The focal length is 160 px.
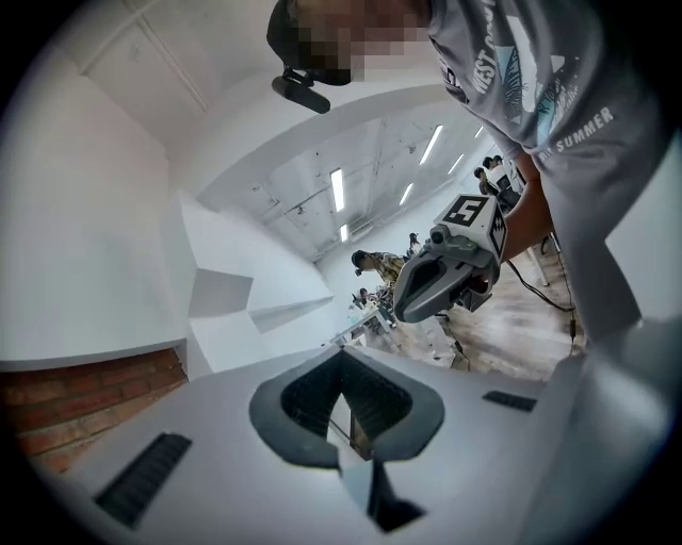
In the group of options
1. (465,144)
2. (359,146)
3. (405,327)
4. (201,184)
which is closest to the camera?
(201,184)

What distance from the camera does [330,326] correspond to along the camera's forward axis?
3177 millimetres

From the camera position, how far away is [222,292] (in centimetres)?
65.2

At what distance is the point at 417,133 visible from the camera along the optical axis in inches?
109.52

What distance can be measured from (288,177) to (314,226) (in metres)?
1.609

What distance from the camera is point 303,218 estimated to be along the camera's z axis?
324.7 centimetres

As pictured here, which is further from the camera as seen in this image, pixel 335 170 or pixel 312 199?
pixel 312 199

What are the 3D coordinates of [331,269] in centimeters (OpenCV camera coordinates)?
(-28.4, -2.0, 505.6)

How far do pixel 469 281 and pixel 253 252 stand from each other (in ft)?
6.003

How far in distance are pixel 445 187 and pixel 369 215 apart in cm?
369.8

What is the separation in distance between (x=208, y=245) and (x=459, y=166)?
7.846 metres

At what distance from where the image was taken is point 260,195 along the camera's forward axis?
2116 millimetres

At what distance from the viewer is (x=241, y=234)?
1573 mm

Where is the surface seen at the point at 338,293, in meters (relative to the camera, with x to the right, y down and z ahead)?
(-0.078, 0.697, 4.844)

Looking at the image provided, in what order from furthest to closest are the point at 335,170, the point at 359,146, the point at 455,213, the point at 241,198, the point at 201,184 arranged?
the point at 359,146 → the point at 335,170 → the point at 241,198 → the point at 201,184 → the point at 455,213

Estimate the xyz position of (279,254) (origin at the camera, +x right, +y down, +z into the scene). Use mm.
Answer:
(-983, -250, 2481)

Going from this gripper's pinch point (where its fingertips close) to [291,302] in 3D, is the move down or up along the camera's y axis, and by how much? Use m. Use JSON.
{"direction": "down", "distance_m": 0.307}

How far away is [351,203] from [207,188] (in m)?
3.564

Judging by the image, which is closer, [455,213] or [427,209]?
[455,213]

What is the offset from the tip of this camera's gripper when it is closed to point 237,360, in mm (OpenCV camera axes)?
(-466, 345, 473)

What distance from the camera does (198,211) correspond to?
671 mm

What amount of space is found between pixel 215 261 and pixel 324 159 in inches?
98.22

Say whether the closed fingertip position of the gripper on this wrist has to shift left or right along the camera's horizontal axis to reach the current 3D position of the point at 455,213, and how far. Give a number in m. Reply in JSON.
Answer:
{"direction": "right", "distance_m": 0.148}

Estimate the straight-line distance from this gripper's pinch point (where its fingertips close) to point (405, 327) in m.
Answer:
3.372

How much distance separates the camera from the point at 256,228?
2177 mm

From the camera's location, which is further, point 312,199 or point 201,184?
point 312,199

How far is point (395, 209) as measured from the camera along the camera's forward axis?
518.6 cm
